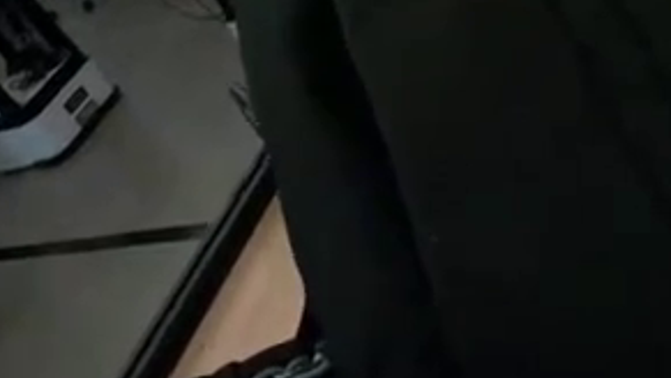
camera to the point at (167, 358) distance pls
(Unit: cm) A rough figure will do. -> 49
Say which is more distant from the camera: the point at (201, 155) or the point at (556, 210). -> point at (201, 155)
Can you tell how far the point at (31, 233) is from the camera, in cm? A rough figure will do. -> 302
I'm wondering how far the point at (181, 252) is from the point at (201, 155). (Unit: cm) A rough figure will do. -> 53
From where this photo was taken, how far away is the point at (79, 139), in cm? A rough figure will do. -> 350
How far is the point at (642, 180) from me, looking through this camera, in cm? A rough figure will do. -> 8
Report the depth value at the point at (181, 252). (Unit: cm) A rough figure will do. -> 242
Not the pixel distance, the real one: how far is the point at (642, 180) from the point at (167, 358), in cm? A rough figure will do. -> 45
